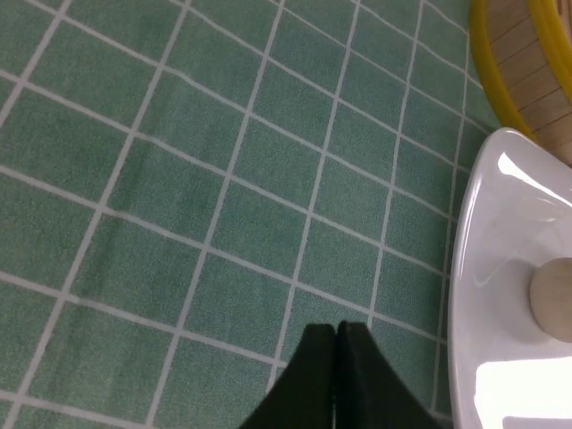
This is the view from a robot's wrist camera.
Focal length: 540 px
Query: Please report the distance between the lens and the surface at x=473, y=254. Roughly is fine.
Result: about 33 centimeters
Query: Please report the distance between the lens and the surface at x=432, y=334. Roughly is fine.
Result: about 30 centimeters
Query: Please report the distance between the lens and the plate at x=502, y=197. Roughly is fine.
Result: about 36 centimeters
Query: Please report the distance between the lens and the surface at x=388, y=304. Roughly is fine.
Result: about 29 centimeters
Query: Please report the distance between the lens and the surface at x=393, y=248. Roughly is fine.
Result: about 31 centimeters
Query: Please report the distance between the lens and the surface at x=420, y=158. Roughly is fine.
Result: about 34 centimeters
